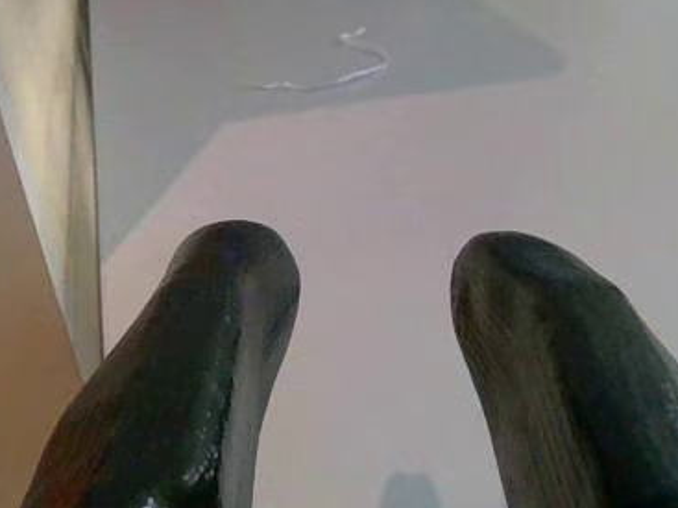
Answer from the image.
**Question:** Find the distance between the surface at (230, 255) and the camera. (in centimeters) Number only.
**Answer:** 8.6

**Question:** Along the viewing direction, how far away is the surface at (381, 122)? (in centimeters) Number only.
**Answer:** 42.7

**Question:** Is the surface at (209, 65) nearer than 100 cm to the camera or not?
**Answer:** Yes.

**Question:** How much farther from the viewer is the surface at (19, 117) than the surface at (677, 396)? (in centimeters) Number only.
**Answer:** 18.2

**Question:** how far away is the surface at (121, 353) from the camera in this shot
(in centimeters) Number only.
**Answer:** 7.1

